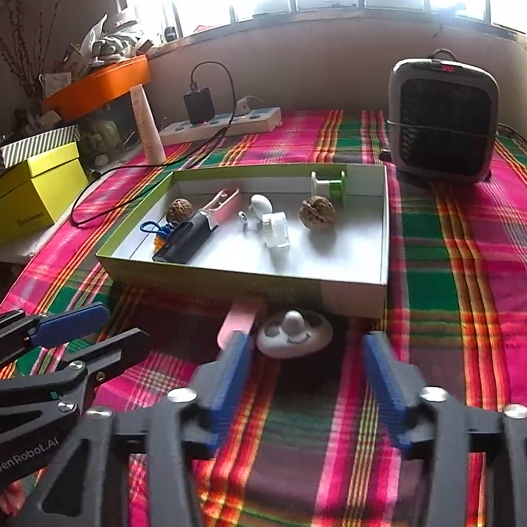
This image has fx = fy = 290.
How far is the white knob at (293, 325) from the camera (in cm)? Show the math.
Physical size ≈ 1.9 cm
Opposite edges: (288, 311), (299, 342)
Size in the image = √((299 − 288)² + (342 − 311)²) = 33 px
Depth = focal length × physical size / size in the image = 290 × 1.9 / 33 = 16.7 cm
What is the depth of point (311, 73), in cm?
51.0
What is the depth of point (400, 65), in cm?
23.4
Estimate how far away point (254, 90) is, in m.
0.551
